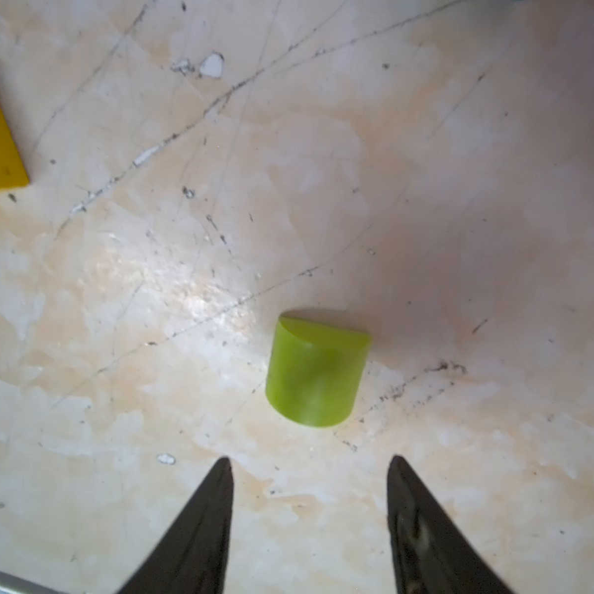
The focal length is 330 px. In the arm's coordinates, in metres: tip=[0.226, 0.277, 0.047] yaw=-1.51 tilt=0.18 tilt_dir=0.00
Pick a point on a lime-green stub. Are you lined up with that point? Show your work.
Lime-green stub: pixel (317, 360)
Where the gripper would land: (304, 425)
Gap right in the picture ≈ 0.003 m
Gap up in the picture ≈ 0.024 m
Picture right, in the arm's axes = (cos(yaw), sin(yaw)) = (cos(-1.51), sin(-1.51)) = (0.061, -0.998)
Picture up, in the arm's axes = (-sin(yaw), cos(yaw)) = (0.998, 0.061)
Move = gap right × picture right + gap up × picture up = 0.003 × (0.061, -0.998) + 0.024 × (0.998, 0.061) = (0.024, -0.002) m
Goal = tip + move = (0.226, 0.277) + (0.024, -0.002) = (0.250, 0.275) m
Length of the move = √(0.024² + (-0.002)²) = 0.024 m
Lined up (within 0.02 m)? 0.024 ≥ 0.02, so no
